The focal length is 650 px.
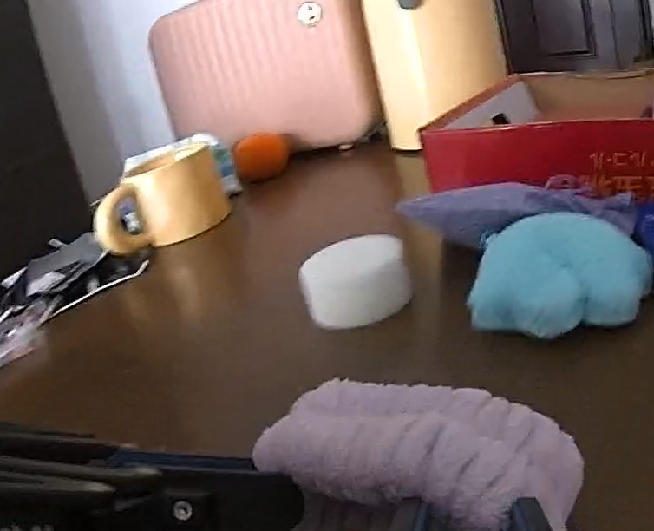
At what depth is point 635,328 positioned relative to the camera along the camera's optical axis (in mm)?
276

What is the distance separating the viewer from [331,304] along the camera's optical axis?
1.169ft

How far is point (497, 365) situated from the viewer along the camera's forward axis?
0.923 feet

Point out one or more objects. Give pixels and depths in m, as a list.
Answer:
- purple pouch (509,213): 0.345 m
- blue plush (557,282): 0.280 m
- white foam cylinder (357,282): 0.348 m
- yellow jug (427,13): 0.616 m
- orange (262,156): 0.751 m
- yellow mug (175,195): 0.614 m

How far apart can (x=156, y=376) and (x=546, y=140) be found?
0.917 ft

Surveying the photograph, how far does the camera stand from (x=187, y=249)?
59.9 cm

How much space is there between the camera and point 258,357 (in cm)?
35.9

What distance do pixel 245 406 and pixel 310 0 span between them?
21.59 inches

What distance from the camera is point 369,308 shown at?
0.352 meters

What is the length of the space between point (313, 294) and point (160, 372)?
0.105m

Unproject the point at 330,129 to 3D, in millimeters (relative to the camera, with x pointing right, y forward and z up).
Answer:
(0, 776, 164)

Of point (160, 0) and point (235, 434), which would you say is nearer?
point (235, 434)

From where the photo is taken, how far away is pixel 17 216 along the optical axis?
2.166 ft

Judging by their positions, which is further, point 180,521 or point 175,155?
point 175,155

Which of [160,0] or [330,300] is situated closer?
[330,300]

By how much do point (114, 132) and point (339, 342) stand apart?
3.892 m

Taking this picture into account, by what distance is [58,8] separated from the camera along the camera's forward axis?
3.658 metres

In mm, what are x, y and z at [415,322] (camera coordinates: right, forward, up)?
(47, 341, -30)
